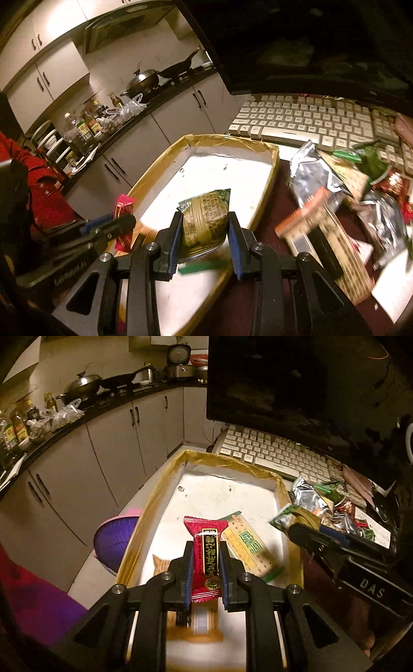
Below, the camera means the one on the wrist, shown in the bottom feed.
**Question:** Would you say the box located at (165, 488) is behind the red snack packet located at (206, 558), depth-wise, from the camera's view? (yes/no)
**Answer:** yes

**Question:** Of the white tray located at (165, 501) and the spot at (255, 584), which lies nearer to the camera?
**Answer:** the spot at (255, 584)

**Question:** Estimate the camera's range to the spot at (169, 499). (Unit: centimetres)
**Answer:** 22.4 centimetres

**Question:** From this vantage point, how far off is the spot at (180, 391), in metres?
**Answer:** 1.201 metres

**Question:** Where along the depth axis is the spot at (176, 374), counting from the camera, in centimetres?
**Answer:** 111.0 centimetres

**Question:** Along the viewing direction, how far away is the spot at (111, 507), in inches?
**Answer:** 37.3 inches

